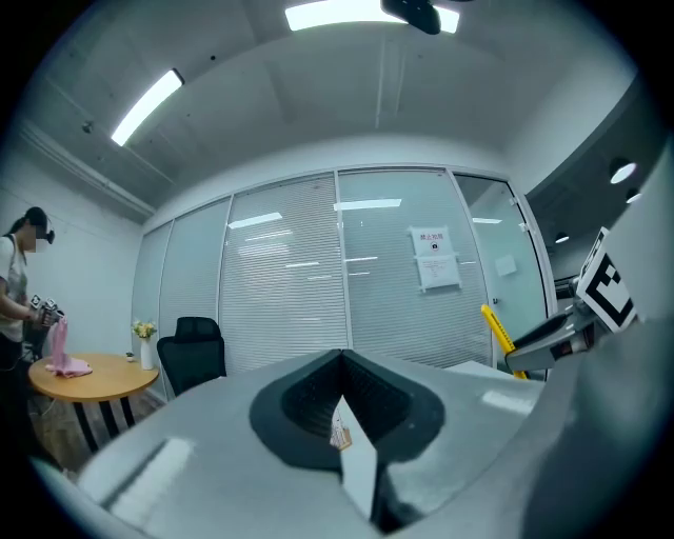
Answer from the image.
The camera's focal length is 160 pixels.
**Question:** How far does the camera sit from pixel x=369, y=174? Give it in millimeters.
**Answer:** about 1259 mm

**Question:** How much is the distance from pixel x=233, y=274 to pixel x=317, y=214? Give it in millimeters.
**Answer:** about 850 mm

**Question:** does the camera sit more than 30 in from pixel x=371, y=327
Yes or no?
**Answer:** yes

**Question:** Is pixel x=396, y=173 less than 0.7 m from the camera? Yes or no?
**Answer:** no

